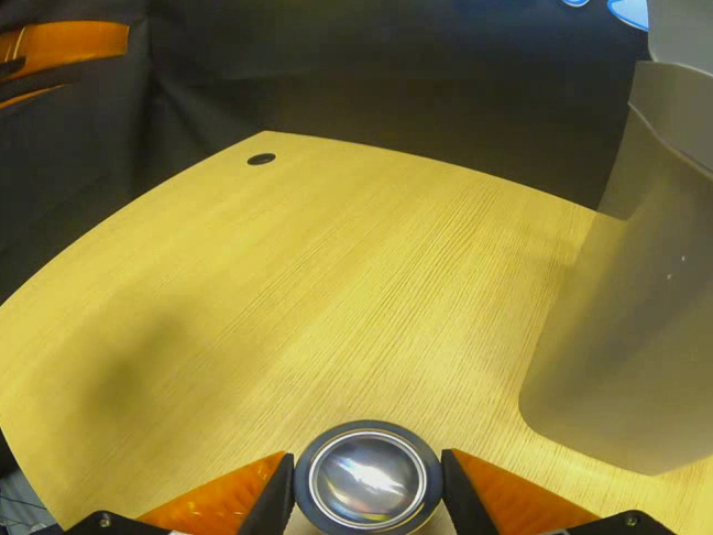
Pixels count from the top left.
As the crow flies, the pop can @ (370, 480) to the pale wooden desktop @ (276, 276) is 27 cm.
The image puts the pop can @ (370, 480) at a depth of 11 cm.
The point at (267, 339) and the point at (594, 461) are 30 cm apart.
Between the point at (536, 416) and the pale wooden desktop @ (276, 276), the object deeper in the scene is the pale wooden desktop @ (276, 276).
The camera is separated from the point at (256, 58) by 50 cm.
Comparing how far the point at (267, 339) and the point at (90, 209) are from the camera, the farther is the point at (90, 209).
The image puts the point at (107, 260) at a depth of 40 cm.
